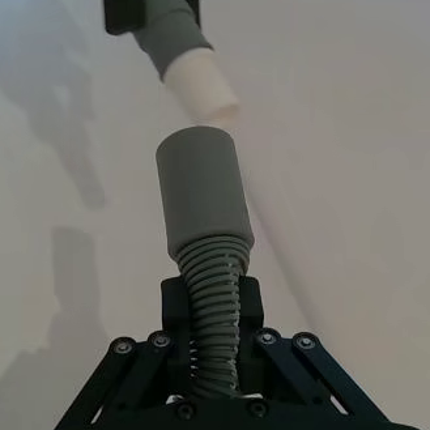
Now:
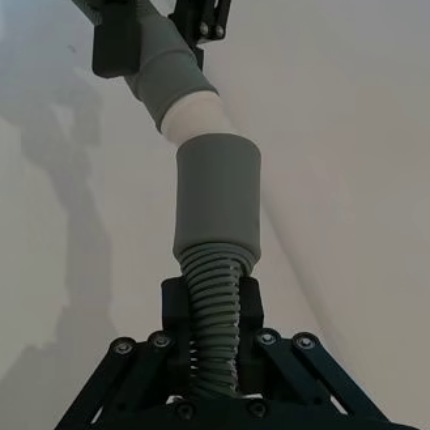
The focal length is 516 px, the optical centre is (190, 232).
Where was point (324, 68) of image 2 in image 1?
[302, 59]
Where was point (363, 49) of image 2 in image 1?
[339, 40]
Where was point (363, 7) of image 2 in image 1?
[339, 0]
